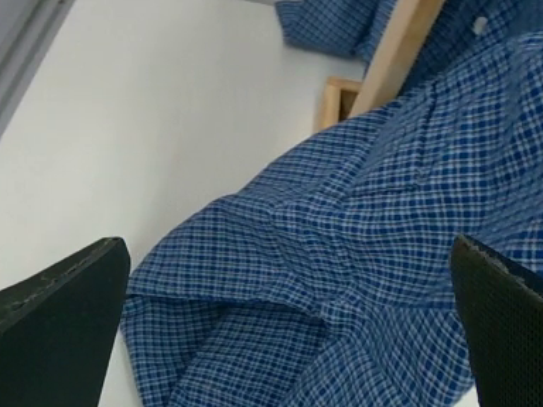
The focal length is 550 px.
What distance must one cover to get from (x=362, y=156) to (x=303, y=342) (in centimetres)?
13.2

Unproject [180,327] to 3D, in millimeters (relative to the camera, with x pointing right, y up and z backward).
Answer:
(-73, -98, -447)

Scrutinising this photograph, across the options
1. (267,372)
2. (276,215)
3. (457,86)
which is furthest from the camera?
(267,372)

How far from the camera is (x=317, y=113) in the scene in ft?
2.04

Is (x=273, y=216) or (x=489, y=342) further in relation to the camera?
(x=273, y=216)

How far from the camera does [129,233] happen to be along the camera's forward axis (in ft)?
1.62

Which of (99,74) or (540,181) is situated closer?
(540,181)

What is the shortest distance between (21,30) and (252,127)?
0.980 feet

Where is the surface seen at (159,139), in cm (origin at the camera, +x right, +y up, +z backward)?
(-11.5, 6.6, -56.6)

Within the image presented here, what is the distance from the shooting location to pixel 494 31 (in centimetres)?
34.2

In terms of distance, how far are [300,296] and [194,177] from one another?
0.745ft

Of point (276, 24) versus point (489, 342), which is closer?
point (489, 342)

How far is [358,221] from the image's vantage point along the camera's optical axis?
305 millimetres

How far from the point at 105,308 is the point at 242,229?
0.850ft

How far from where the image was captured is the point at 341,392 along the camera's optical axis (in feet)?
1.02

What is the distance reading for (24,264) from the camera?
47.0cm

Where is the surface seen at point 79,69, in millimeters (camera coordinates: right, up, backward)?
(-210, 146, -600)

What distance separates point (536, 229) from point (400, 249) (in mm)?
102

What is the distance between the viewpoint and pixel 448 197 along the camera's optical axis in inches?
10.63

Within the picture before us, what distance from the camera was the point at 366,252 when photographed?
1.013 feet

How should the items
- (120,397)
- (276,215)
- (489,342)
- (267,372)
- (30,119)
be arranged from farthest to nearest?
(30,119), (120,397), (267,372), (276,215), (489,342)

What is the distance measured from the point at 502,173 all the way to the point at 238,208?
193 millimetres

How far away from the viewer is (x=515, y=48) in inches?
9.53
